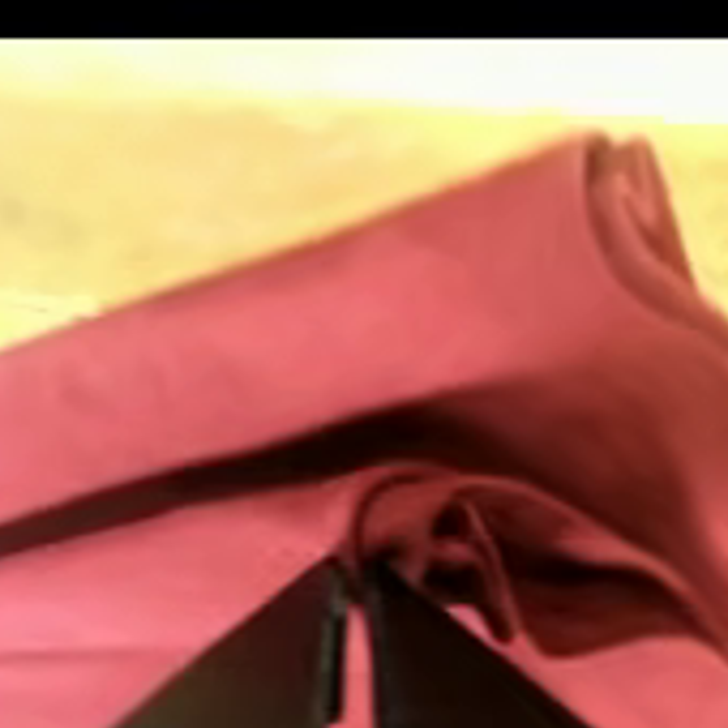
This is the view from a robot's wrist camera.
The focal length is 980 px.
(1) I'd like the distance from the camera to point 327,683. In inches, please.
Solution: about 5.4 in
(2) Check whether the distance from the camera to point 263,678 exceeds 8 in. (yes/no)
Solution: no
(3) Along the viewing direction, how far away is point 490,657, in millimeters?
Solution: about 121 mm
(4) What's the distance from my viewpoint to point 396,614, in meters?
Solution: about 0.137 m
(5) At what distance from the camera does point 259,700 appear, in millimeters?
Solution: about 106 mm
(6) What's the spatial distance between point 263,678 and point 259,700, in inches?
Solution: about 0.2 in
